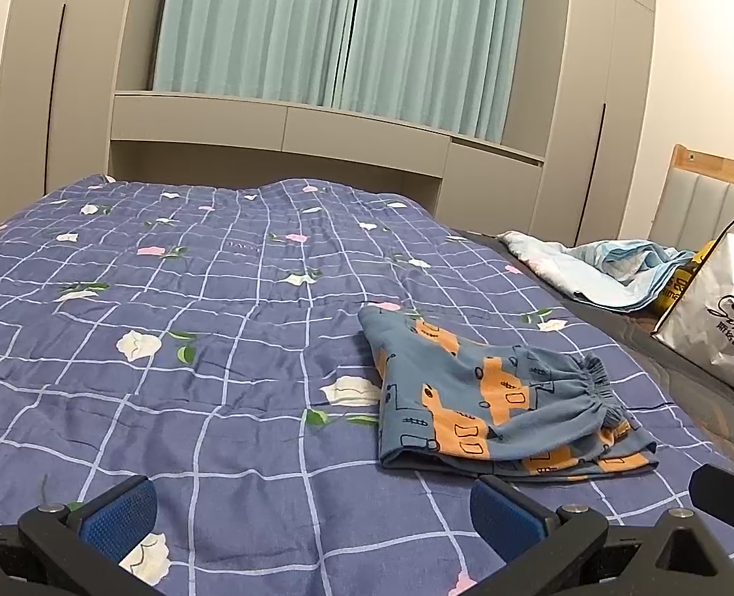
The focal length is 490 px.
How far is the blue checked quilt located at column 113, row 369 from where the picture was taken? In m, please. No need to be exact.
Looks like 0.3 m.
Need to know the nearer one: the surface at column 455, row 244 or the surface at column 286, row 47.
Closer: the surface at column 455, row 244
Q: distance between the blue checked quilt located at column 113, row 369 and the surface at column 261, row 268? In m, please. No need to be exact.
~0.4 m
Between the surface at column 261, row 268 and the surface at column 472, row 46, which is further from where the shot was taken?
Probably the surface at column 472, row 46.
What's the distance to the surface at column 647, row 484 from the camera position? In m, please. No need to be exact.
0.3 m, roughly.
